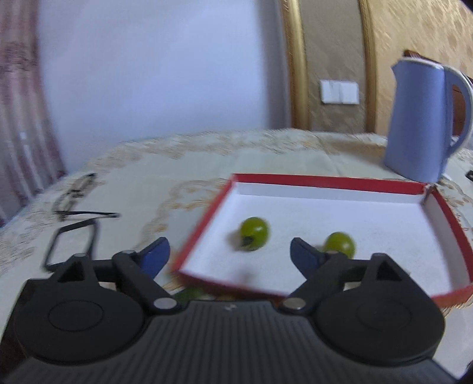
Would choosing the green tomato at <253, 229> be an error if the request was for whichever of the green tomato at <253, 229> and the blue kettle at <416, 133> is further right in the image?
yes

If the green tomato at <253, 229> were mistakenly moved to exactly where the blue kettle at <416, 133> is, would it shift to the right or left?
right

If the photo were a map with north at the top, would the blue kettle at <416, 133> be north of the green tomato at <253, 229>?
yes

